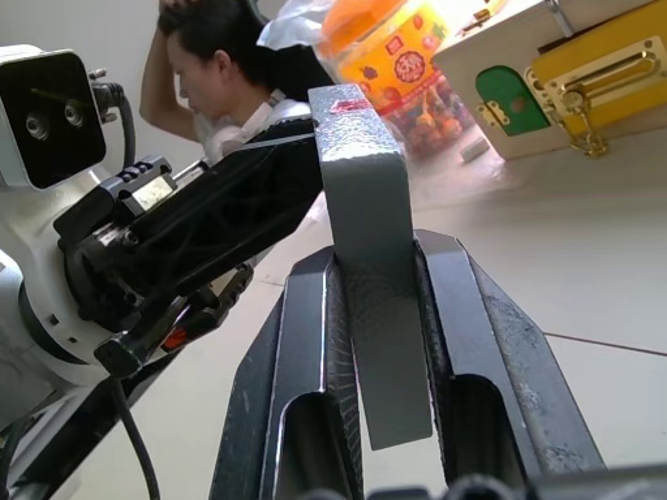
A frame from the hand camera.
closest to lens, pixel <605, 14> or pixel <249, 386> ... Pixel <249, 386>.
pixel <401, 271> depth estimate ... 0.097 m.
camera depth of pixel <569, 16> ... 0.334 m.
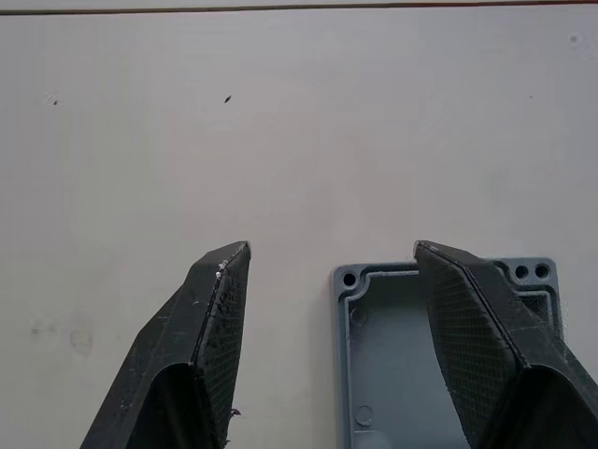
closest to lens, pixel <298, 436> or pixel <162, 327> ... Pixel <162, 327>.
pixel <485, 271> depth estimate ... 0.073 m.
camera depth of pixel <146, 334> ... 0.064 m.
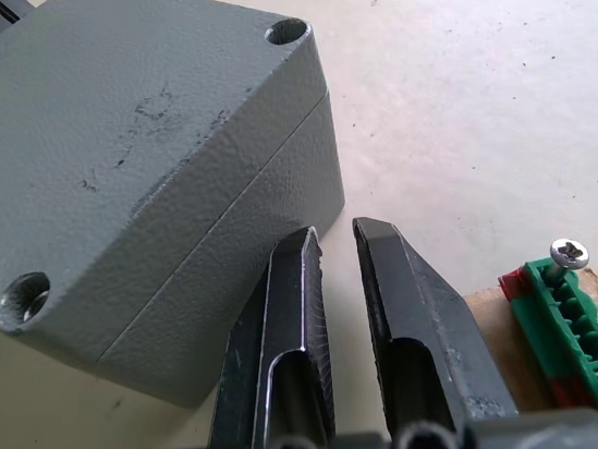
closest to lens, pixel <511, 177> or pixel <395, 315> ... Pixel <395, 315>.
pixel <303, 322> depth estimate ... 0.068 m.
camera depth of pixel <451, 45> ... 0.156 m.
